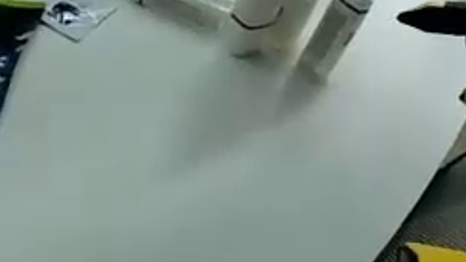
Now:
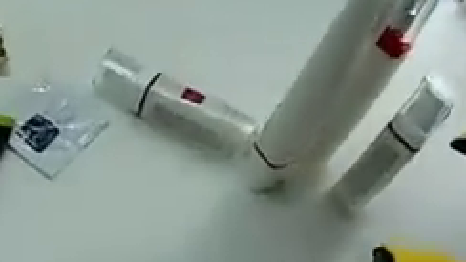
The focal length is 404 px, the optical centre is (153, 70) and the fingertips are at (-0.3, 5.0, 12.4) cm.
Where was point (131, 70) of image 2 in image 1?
out of view
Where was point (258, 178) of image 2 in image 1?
[237, 43]
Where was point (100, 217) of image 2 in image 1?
[115, 65]
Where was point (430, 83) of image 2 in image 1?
out of view
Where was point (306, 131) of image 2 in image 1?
[269, 0]
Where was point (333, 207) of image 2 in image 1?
[302, 72]
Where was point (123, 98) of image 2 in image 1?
out of view
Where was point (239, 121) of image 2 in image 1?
[220, 5]
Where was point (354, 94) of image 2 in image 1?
out of view
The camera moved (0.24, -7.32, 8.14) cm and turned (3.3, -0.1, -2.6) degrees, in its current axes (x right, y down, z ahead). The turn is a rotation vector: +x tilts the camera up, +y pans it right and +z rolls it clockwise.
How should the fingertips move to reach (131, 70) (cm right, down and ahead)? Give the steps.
Match in image 1: out of view, so can't triangulate
Depth ≈ 29.3 cm
Right of the camera = (x - centre x) · depth / focal length = (131 - 153) · 29.3 / 404 = -1.6 cm
Down from the camera = (y - centre y) · depth / focal length = (70 - 70) · 29.3 / 404 = 0.0 cm
From the fingertips = (right, down, depth) - fingertips = (-1.6, 0.0, 29.3) - (-0.3, 5.0, 12.4) = (-1.3, -5.0, 16.9) cm
Would the fingertips close on that exact spot? no
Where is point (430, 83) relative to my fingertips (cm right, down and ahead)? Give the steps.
Match in image 1: out of view, so can't triangulate
Depth ≈ 20.6 cm
Right of the camera ≈ 17.1 cm
Down from the camera ≈ 0.8 cm
From the fingertips = (right, down, depth) - fingertips = (17.1, 0.8, 20.6) - (-0.3, 5.0, 12.4) = (17.4, -4.2, 8.2) cm
Would the fingertips close on that exact spot? no
